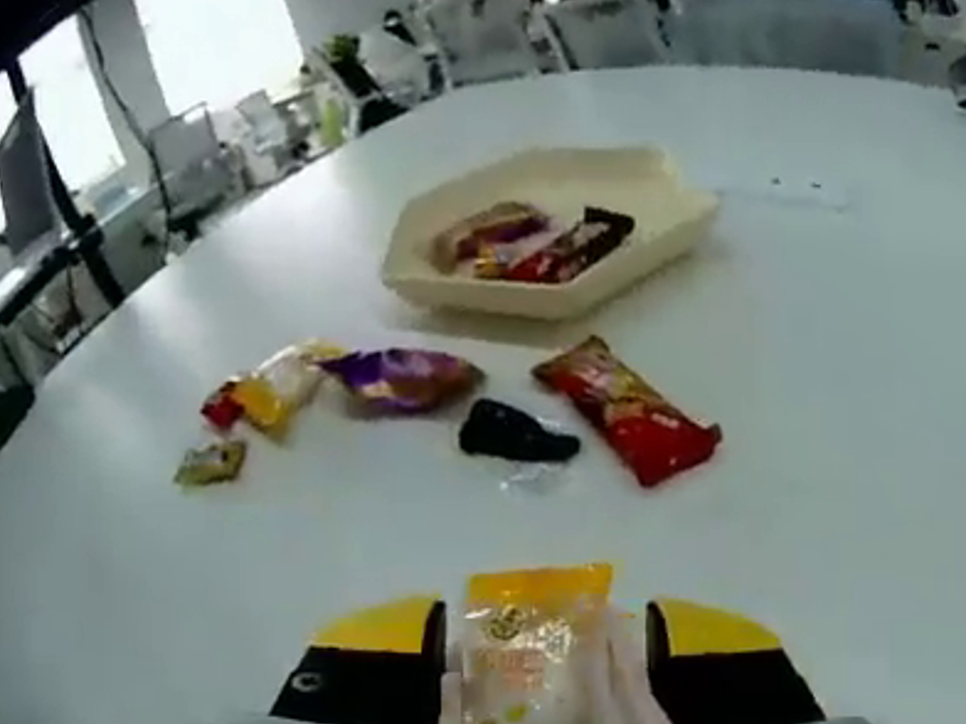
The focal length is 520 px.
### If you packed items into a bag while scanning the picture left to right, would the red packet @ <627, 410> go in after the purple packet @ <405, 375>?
yes

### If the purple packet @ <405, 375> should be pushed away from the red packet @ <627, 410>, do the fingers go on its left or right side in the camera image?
right

